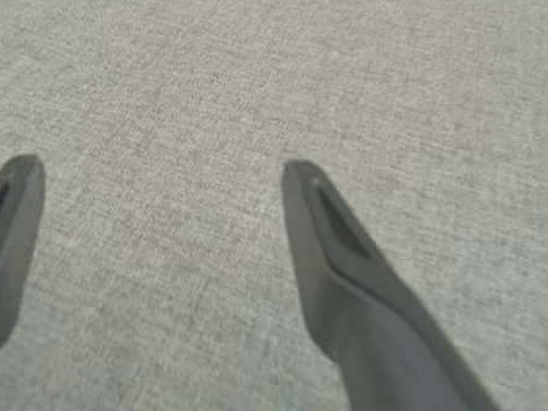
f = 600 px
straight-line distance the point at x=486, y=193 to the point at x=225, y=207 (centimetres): 6.3
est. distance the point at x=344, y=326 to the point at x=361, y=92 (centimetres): 10.8
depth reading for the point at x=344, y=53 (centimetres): 19.3
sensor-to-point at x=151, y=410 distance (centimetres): 11.0
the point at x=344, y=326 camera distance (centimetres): 8.4
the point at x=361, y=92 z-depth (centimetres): 18.0
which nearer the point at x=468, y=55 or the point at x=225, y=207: point at x=225, y=207
